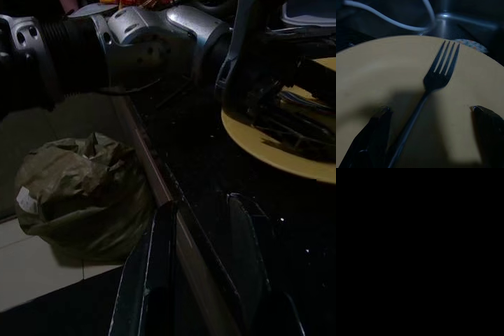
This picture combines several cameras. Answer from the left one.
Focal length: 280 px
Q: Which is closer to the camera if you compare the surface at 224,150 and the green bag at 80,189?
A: the surface at 224,150
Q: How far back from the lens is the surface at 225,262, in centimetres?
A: ~16.3 centimetres
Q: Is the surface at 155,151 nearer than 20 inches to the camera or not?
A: yes
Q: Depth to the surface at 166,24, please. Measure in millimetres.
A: ~244 millimetres
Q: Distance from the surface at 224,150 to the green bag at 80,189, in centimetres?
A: ~79.0 centimetres
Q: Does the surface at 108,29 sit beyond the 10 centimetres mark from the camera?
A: yes
